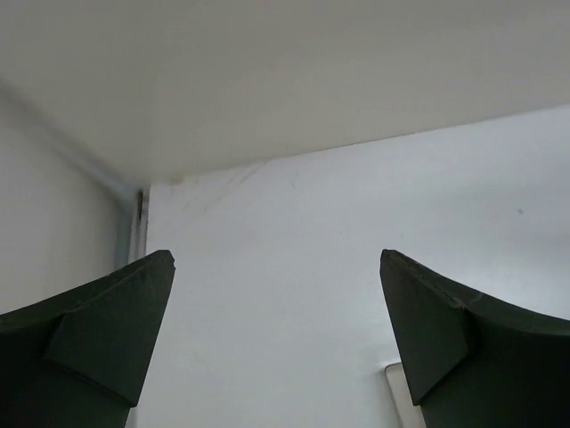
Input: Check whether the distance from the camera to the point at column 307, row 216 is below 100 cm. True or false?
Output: True.
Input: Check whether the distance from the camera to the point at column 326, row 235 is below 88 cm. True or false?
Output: True.
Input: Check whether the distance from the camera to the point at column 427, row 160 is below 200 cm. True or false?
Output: True.
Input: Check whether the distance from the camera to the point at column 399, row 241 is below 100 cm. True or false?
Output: True.
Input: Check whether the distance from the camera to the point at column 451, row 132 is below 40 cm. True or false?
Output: False.
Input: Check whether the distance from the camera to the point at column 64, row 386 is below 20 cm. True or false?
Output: True.
